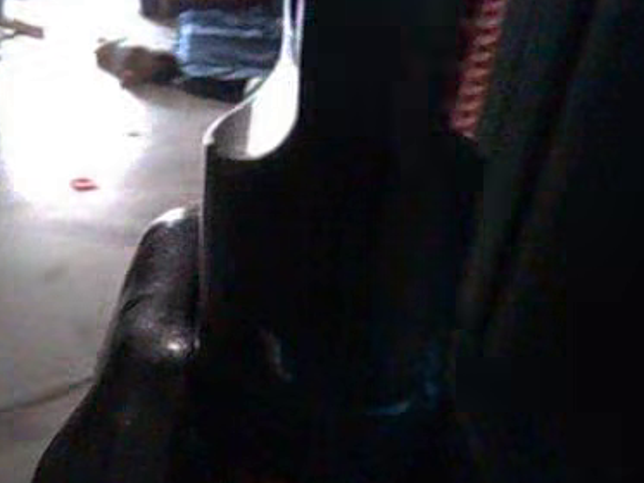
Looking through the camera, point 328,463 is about 63 mm away.
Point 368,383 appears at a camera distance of 61 mm.
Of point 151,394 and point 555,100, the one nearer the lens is point 151,394.
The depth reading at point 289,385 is 61 mm.
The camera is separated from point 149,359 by 65 mm.
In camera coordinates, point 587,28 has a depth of 886 mm.
